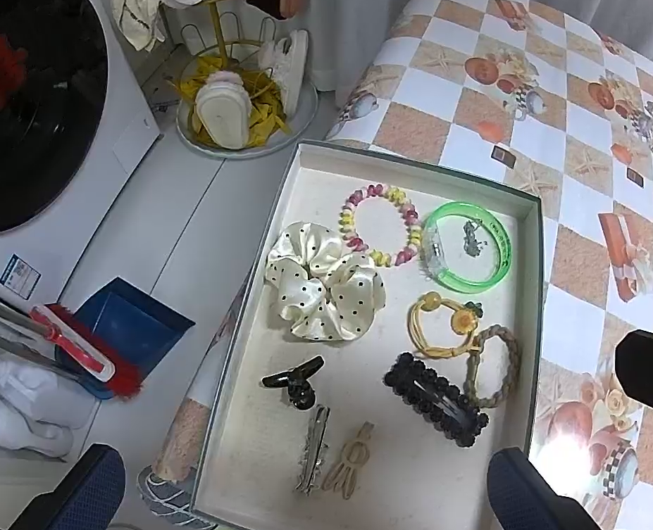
> distance camera the spot at (476, 123)
I need it in cm. Answer in a sentence.
The depth of the spot at (476, 123) is 41.5 centimeters.
> Measure the spot at (285, 397) to the spot at (476, 123), straight line. I need it in cm. Answer in a sentence.
The spot at (285, 397) and the spot at (476, 123) sit about 32.6 centimeters from each other.
> If I'm looking through this camera, how far away is the spot at (238, 222)? I need it in cm. Answer in a sentence.
In camera coordinates, the spot at (238, 222) has a depth of 102.8 centimeters.
> I want to know how far the spot at (285, 397) is from the camera. I need it in cm. Answer in a sentence.
Relative to the camera, the spot at (285, 397) sits at a depth of 29.3 centimeters.
> Camera distance of the spot at (159, 44)? I need it in cm. Answer in a sentence.
The camera depth at the spot at (159, 44) is 120.3 centimeters.
> Report the depth value at the spot at (550, 306). I need it in cm. Answer in a sentence.
The spot at (550, 306) lies at roughly 33.2 centimeters from the camera.
